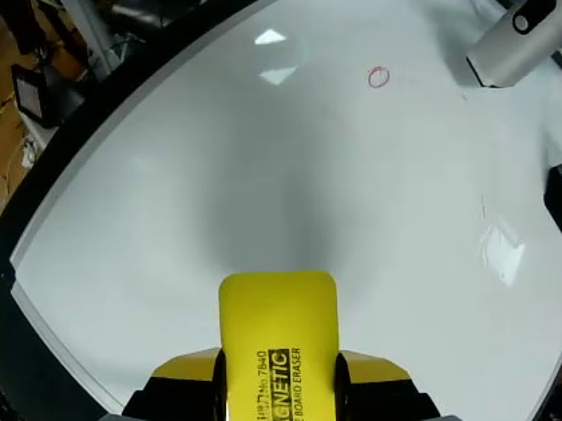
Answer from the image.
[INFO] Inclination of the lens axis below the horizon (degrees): 77
